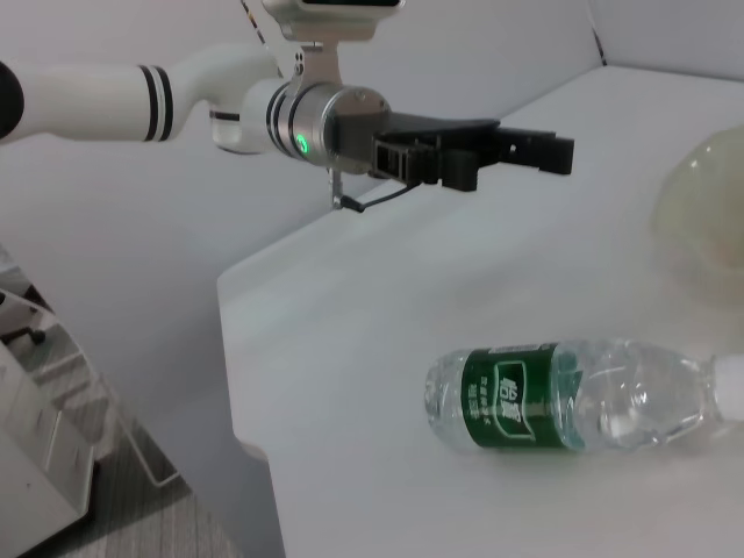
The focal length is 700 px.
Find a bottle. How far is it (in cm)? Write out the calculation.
Position in the image: (613, 394)
Opposite edges: (582, 340), (586, 451)
Span in the image = √((586 − 582)² + (451 − 340)²) = 111 px
True span ≈ 6.1 cm
Distance from the camera = focal length × true span / span in the image = 700 × 6.1 / 111 = 38.5 cm
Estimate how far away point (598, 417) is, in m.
0.374
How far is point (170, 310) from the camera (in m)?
0.982
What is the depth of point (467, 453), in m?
0.441
